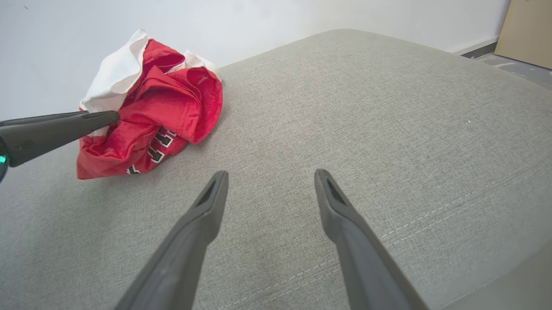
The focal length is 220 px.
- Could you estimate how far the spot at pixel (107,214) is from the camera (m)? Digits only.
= 0.208
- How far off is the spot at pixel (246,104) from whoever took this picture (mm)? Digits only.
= 288
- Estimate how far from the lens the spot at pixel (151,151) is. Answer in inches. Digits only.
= 9.2
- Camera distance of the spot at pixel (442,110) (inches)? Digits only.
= 8.2
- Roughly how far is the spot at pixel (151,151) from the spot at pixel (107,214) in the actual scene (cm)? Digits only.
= 7.6
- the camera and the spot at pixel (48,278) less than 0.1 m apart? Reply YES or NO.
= NO
